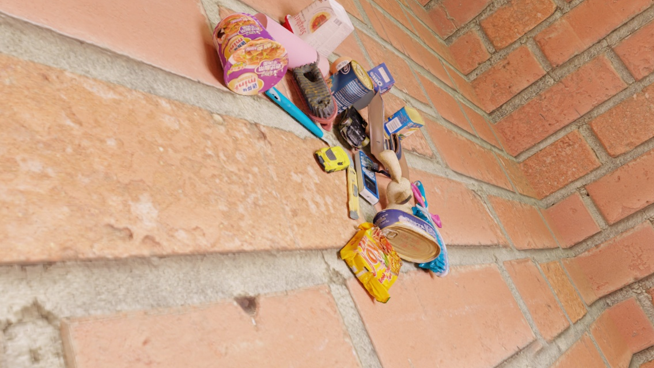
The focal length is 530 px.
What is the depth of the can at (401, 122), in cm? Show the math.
Edges: (386, 134), (418, 112)
True span parallel to the image plane ≈ 10.2 cm
Apparent span = √((418 − 386)² + (134 − 112)²) = 39 px
Depth = focal length × true span / apparent span = 530 × 10.2 / 39 = 138.6 cm
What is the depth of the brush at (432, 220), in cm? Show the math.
Edges: (421, 182), (429, 270)
True span parallel to the image plane ≈ 19.7 cm
Apparent span = √((429 − 421)² + (270 − 182)²) = 88 px
Depth = focal length × true span / apparent span = 530 × 19.7 / 88 = 118.6 cm
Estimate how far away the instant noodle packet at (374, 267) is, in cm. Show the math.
Edges: (347, 242), (390, 297)
True span parallel to the image plane ≈ 11.7 cm
Apparent span = √((390 − 347)² + (297 − 242)²) = 70 px
Depth = focal length × true span / apparent span = 530 × 11.7 / 70 = 88.6 cm
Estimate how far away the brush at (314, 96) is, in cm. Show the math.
Edges: (298, 66), (330, 130)
True span parallel to the image plane ≈ 14.0 cm
Apparent span = √((330 − 298)² + (130 − 66)²) = 72 px
Depth = focal length × true span / apparent span = 530 × 14.0 / 72 = 103.1 cm
